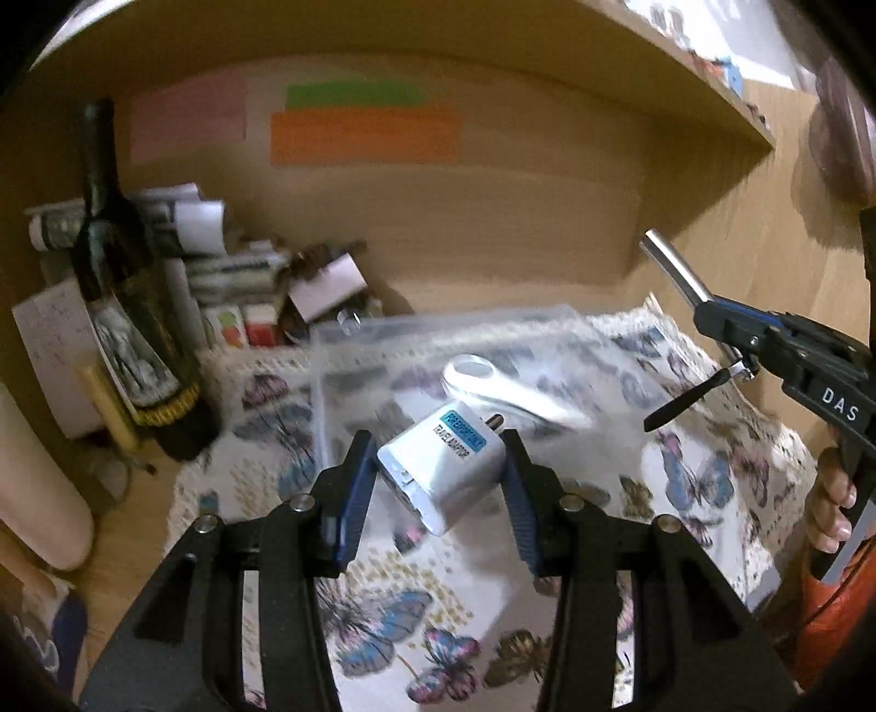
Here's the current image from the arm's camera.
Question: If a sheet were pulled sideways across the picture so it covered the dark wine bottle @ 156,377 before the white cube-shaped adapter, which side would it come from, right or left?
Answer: left

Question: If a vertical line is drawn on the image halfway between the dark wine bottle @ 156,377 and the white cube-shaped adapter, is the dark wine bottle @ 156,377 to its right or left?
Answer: left

